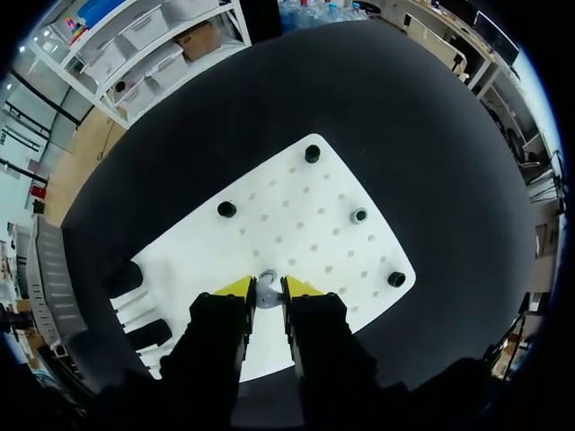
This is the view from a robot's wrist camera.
> Please tell me the depth of pixel column 158, row 277 as seen from the camera.
[1] 263 mm [2] 45 mm [3] 81 mm [4] 146 mm
4
> please estimate depth for pixel column 250, row 70
[1] 382 mm [2] 192 mm [3] 1518 mm [4] 762 mm
2
> I need to know: is pixel column 392, row 271 nearer the camera than pixel column 296, row 135 is?
[1] No [2] Yes
2
> Which has more distance from the camera: pixel column 129, row 105 or pixel column 408, row 126?
[1] pixel column 408, row 126 [2] pixel column 129, row 105
2
> What's the depth to pixel column 296, row 248?
[1] 82 mm [2] 232 mm [3] 49 mm [4] 138 mm
4
> How far is pixel column 158, row 277 located from pixel column 296, row 135?
[1] 126 mm [2] 185 mm
2
